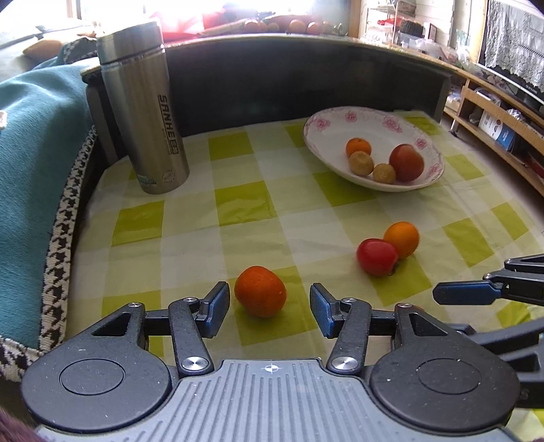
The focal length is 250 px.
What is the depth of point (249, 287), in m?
0.157
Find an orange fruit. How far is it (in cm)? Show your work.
Location: (259, 290)
Opposite edges: (243, 271), (277, 311)
Size in pixels = sqrt((277 - 243)^2 + (311 - 271)^2) = 52 px
Actual size: about 3.5 cm
Depth = focal length * actual size / size in pixels = 250 * 3.5 / 52 = 16.8 cm
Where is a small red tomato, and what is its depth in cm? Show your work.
Location: (376, 255)
Opposite edges: (370, 274), (382, 239)
Size in pixels = sqrt((382 - 370)^2 + (274 - 239)^2) = 37 px
Actual size: about 2.9 cm
Depth = focal length * actual size / size in pixels = 250 * 2.9 / 37 = 19.6 cm
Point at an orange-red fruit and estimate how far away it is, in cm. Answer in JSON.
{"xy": [407, 162], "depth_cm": 24.0}
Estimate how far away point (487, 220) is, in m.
0.230
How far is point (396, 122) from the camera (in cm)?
31.7
